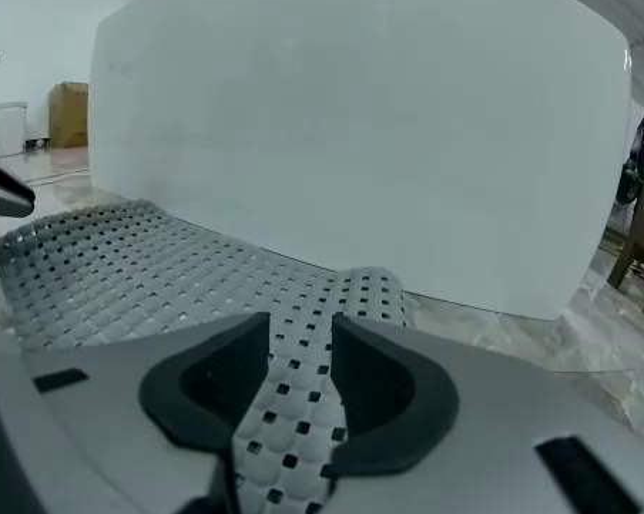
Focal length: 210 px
Please identify which of point 332,247 and point 382,164 is nearest the camera.

Point 382,164.

Could you tell me how far apart point 153,49 and point 332,247 really are? No need to be exact. Don't use digits.

Fifty-five centimetres.

Report the depth value at point 378,201. No need to be exact. Don't use digits.

Thirty centimetres.

Guess how far point 385,40 is from the lens. No need to be exact. Don't use digits.

Nineteen centimetres.

Point 486,258 is how far from point 385,40? No need to be exact. Don't use digits.

Thirty-five centimetres.

Point 305,244 from point 378,201, distance? No need to be exact. Don't use digits.

Fourteen centimetres.

